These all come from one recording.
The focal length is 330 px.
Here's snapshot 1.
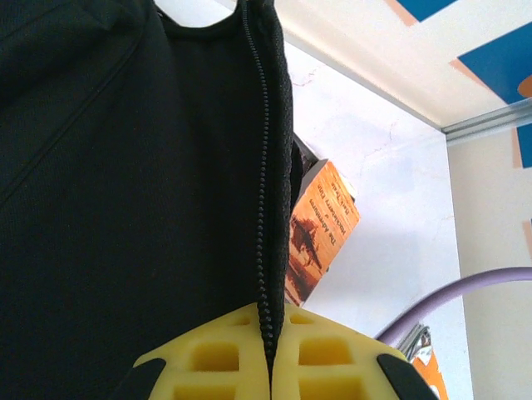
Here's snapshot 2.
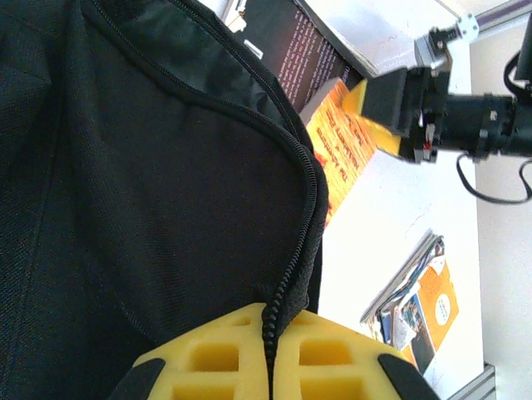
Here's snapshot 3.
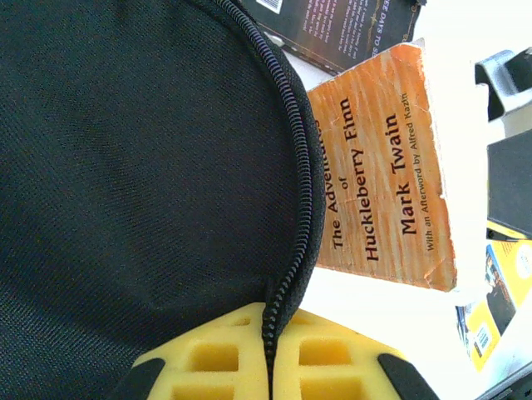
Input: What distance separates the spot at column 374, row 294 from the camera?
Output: 340 mm
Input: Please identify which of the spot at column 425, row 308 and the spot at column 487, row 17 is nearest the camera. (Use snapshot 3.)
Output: the spot at column 425, row 308
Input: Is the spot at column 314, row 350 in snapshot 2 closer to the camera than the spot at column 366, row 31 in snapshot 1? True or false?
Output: true
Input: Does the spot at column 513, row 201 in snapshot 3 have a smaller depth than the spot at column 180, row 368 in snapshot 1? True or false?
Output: false
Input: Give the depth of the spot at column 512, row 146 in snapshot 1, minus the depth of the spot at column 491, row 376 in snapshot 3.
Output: 296 mm
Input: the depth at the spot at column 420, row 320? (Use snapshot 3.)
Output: 372 mm
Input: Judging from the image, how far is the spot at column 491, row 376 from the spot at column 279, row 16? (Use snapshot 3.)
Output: 509 mm
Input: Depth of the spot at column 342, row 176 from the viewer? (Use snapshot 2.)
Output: 367 mm
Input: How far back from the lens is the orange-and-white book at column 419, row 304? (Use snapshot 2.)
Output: 484 mm
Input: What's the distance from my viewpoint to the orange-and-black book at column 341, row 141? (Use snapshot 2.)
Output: 362 mm
